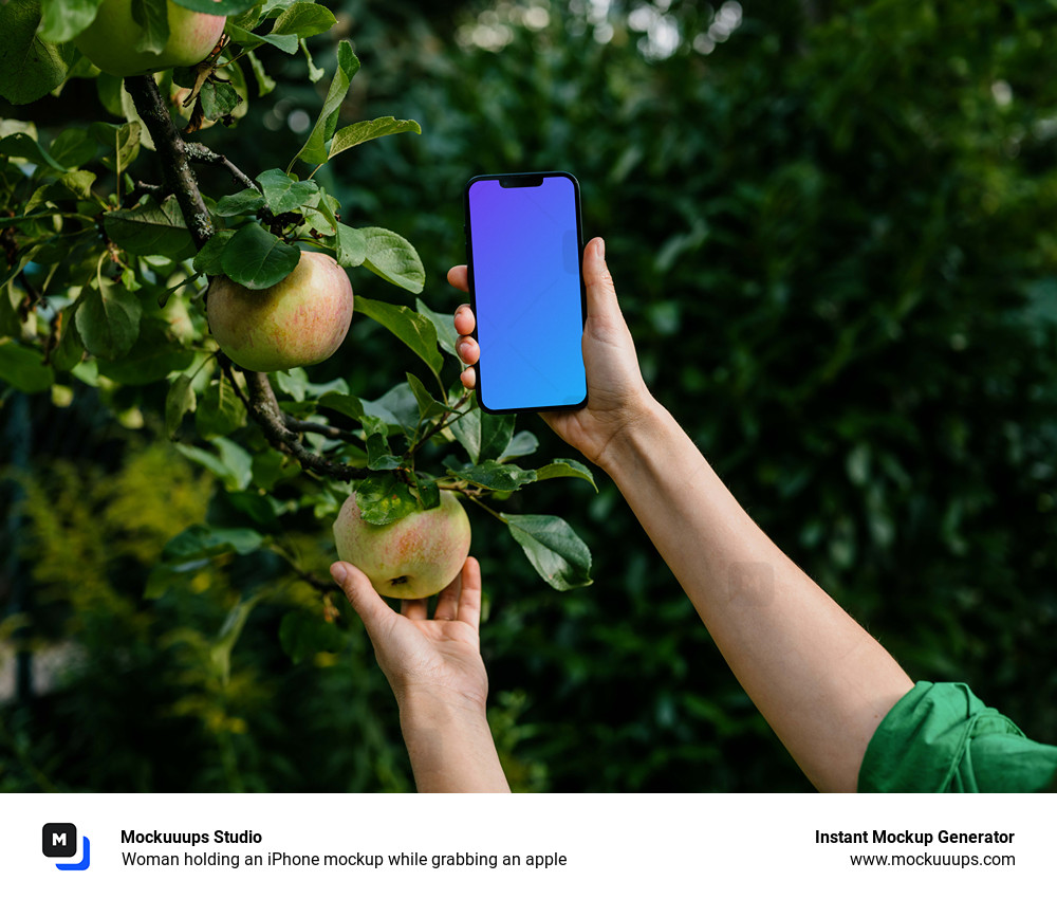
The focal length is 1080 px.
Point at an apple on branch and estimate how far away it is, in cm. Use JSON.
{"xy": [283, 316], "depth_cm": 55.8}
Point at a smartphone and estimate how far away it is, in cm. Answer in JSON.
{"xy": [527, 290], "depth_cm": 70.0}
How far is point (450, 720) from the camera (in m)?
0.651
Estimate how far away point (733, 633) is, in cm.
64.0
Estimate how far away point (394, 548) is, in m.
0.627
